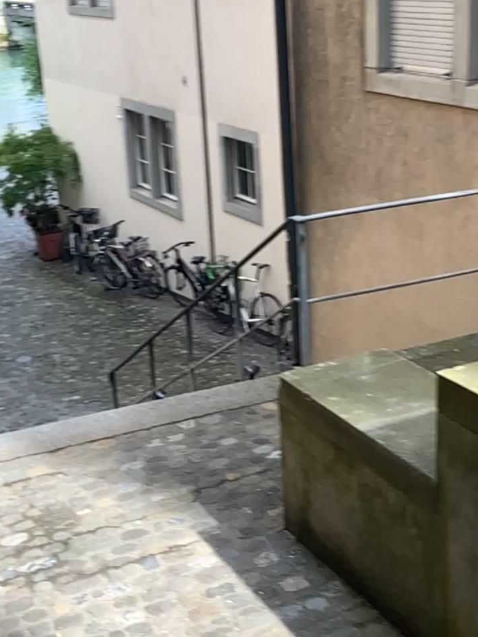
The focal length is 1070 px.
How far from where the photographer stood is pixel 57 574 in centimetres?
401

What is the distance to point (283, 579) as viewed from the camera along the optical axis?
388 cm

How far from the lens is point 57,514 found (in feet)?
14.6

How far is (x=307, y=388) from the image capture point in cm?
390

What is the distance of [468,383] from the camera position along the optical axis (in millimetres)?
2916

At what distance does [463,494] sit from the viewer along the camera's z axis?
304 centimetres

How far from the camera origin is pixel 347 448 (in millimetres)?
3542

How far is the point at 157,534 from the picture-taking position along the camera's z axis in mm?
4252

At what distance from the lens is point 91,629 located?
366 cm
